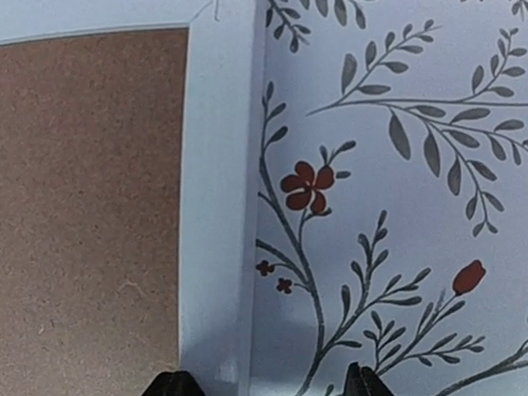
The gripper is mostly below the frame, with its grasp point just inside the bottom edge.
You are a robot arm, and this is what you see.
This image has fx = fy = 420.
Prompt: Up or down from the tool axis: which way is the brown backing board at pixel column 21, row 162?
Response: up

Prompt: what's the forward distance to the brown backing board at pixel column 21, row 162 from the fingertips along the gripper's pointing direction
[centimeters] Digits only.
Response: 3.7

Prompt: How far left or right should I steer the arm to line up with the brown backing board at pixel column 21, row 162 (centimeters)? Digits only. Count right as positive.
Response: -6.9

